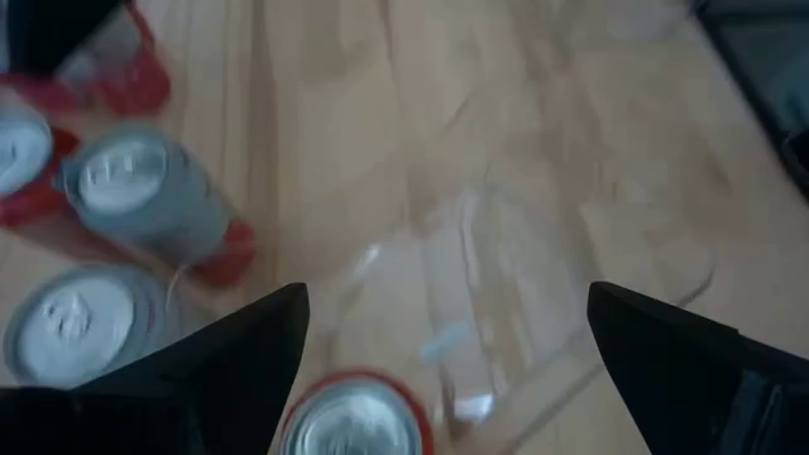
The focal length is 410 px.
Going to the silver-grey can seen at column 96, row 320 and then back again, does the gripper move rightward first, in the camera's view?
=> No
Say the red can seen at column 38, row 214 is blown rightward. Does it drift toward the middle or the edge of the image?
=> The middle
